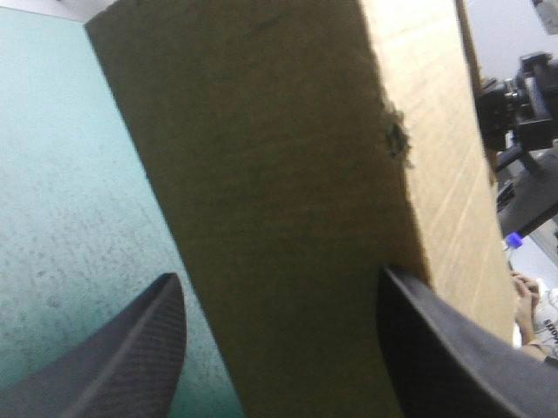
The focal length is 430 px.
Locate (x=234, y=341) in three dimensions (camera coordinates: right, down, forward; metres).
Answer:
(-0.015, 0.054, 0.151)

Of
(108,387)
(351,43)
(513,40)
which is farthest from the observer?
(513,40)

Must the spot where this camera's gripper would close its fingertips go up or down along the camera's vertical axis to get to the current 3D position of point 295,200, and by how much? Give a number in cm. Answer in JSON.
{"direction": "up", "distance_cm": 2.8}

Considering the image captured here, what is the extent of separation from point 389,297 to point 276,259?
3.7 cm

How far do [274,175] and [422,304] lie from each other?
5.0 centimetres

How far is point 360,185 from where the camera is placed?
112 millimetres

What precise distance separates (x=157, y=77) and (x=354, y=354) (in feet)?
0.33

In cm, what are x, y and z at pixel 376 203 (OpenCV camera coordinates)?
(2.6, 0.4, 11.2)

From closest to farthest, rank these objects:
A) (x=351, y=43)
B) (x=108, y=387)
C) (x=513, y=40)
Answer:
(x=108, y=387)
(x=351, y=43)
(x=513, y=40)

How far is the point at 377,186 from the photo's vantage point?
110 millimetres

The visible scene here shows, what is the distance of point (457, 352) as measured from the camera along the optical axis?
7.5 cm

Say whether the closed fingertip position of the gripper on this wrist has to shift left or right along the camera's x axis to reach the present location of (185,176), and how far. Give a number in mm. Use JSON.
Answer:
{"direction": "left", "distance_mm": 29}

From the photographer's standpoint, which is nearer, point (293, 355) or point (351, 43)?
point (351, 43)

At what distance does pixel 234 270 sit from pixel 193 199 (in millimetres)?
26

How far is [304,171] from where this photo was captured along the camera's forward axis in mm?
116

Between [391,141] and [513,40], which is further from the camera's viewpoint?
[513,40]

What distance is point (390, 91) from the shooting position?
10.3cm

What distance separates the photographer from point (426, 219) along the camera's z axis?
0.388ft

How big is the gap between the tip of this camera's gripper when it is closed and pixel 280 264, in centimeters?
1.3

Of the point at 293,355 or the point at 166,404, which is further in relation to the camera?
the point at 293,355

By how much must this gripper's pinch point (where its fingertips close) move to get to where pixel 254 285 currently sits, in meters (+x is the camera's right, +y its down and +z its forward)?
(-0.009, 0.000, 0.018)

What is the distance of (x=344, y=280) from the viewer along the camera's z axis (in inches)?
4.86

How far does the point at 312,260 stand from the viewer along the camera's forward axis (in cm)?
12.5

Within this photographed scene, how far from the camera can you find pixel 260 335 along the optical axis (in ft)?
0.48

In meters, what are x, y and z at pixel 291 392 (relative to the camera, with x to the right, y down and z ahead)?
(0.005, 0.070, 0.149)

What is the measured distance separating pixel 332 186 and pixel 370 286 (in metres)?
0.03
